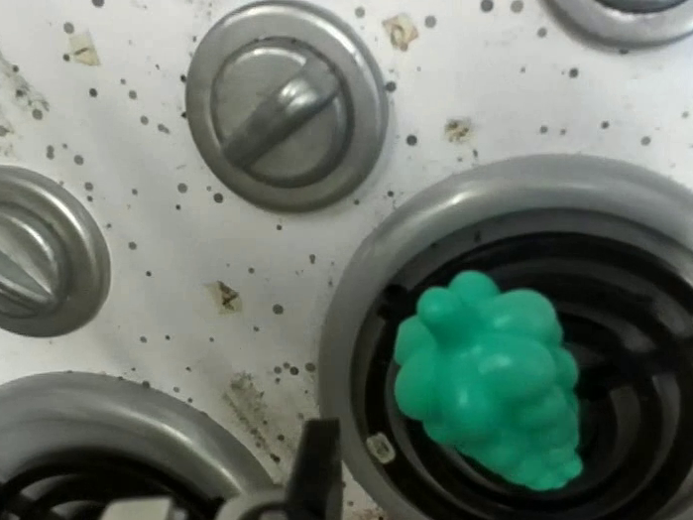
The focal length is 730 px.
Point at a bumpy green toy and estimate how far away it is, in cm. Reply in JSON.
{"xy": [487, 375], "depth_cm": 15.3}
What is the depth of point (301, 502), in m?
0.12
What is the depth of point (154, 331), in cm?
22.5
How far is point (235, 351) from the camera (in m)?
0.23
